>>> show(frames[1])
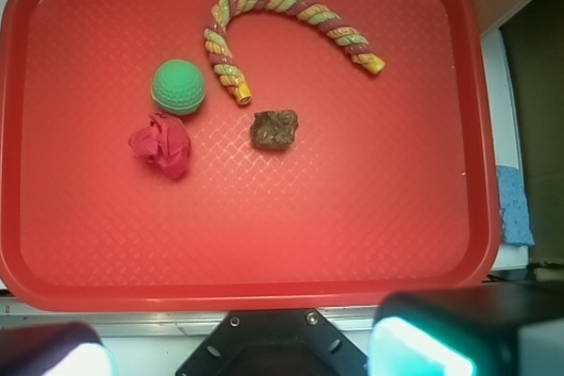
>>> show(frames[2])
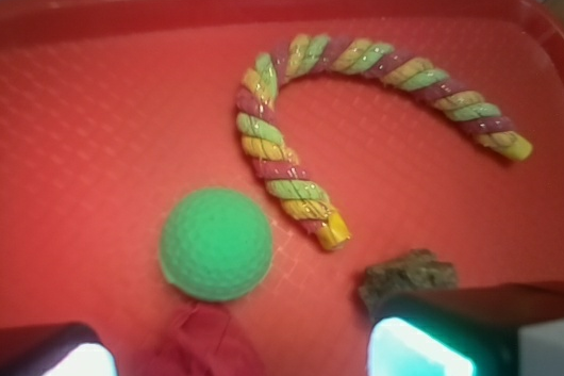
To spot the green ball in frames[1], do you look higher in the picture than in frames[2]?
Yes.
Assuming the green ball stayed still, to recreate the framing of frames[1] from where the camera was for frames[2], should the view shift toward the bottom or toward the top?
Toward the bottom.
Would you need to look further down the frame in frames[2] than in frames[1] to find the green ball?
Yes.
